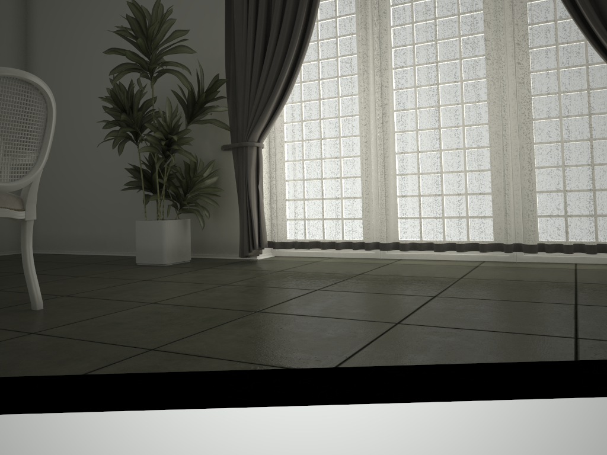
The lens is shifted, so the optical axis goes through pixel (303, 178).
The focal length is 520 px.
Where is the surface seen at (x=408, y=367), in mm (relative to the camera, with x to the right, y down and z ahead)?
(346, 628, 1732)

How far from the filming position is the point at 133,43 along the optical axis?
400 cm

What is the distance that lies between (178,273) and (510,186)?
7.49ft

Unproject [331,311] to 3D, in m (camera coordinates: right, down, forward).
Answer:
(0.11, 0.56, 2.18)

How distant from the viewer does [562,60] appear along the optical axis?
3276 mm

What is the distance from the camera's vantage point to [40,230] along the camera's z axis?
18.6 feet

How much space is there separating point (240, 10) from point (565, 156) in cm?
267

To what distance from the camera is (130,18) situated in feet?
12.6

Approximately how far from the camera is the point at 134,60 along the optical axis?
3878 millimetres

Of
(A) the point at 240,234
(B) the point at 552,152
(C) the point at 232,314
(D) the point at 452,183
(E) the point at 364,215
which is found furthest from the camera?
(A) the point at 240,234

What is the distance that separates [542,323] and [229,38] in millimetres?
3345

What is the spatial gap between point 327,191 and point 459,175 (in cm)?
101

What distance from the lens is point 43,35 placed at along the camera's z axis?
5.74m

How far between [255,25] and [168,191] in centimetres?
155

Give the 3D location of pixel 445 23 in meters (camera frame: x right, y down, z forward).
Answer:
(1.00, -1.09, 3.69)

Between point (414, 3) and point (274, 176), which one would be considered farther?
point (274, 176)

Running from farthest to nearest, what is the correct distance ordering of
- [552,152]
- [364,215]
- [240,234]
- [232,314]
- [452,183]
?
[240,234]
[364,215]
[452,183]
[552,152]
[232,314]

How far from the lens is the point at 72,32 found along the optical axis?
552 cm

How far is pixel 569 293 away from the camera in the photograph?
2.43m

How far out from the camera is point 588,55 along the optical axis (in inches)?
126

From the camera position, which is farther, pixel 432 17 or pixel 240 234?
pixel 240 234

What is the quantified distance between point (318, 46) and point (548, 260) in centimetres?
228

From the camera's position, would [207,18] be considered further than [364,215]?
Yes
